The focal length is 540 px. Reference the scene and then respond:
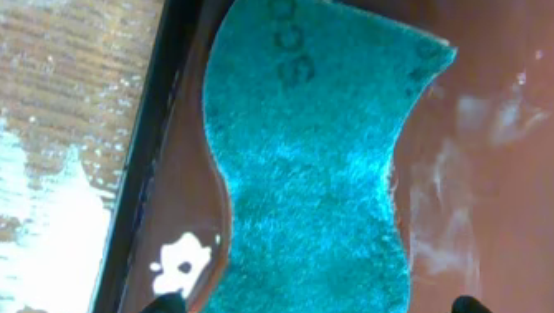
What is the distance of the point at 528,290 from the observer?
0.215 metres

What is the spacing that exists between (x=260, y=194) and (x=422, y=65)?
0.207 feet

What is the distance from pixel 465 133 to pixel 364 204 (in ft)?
0.191

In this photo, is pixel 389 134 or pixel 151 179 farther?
pixel 151 179

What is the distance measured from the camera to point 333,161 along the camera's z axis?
16.3 centimetres

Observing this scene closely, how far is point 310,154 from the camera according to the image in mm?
162

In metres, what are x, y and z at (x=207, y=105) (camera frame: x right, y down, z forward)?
(-0.020, -0.015, 0.161)

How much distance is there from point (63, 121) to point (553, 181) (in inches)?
7.24

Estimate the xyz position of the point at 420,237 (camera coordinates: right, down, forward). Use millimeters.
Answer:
(55, 31, 205)

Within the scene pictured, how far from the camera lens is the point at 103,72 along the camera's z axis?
181mm

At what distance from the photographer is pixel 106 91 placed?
182mm

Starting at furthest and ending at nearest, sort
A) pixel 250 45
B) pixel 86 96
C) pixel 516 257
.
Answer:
pixel 516 257 > pixel 86 96 > pixel 250 45

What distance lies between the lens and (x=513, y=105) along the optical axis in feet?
0.655

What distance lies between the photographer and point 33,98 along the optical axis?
0.180 m

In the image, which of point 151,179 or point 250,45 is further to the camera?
point 151,179

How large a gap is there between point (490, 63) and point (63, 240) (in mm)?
165

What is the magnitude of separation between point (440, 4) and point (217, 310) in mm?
129

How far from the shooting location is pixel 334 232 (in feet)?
0.559

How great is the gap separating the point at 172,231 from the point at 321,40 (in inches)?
3.38

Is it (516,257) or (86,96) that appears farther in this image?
(516,257)

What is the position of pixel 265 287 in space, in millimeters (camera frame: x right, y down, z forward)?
(-3, 41, 171)

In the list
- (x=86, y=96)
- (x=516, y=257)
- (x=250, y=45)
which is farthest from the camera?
(x=516, y=257)

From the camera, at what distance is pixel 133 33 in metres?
0.180
